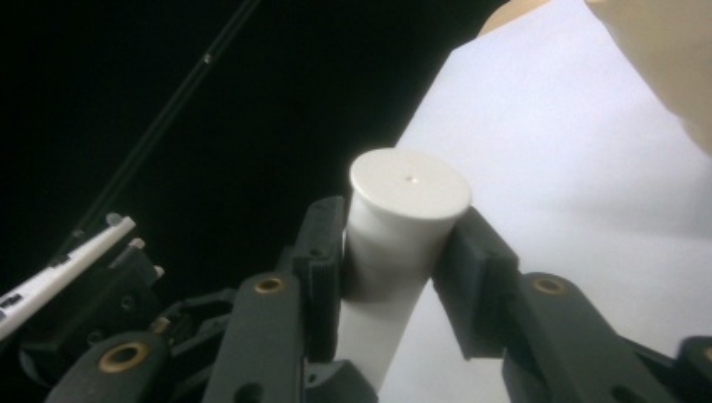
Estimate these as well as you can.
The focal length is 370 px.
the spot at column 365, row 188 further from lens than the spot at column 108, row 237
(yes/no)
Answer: No
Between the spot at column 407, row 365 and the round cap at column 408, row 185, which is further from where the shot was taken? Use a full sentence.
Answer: Measured from the camera, the farther of the round cap at column 408, row 185 and the spot at column 407, row 365 is the spot at column 407, row 365.
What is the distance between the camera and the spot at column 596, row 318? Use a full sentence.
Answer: From the lens, the spot at column 596, row 318 is about 2.4 in away.
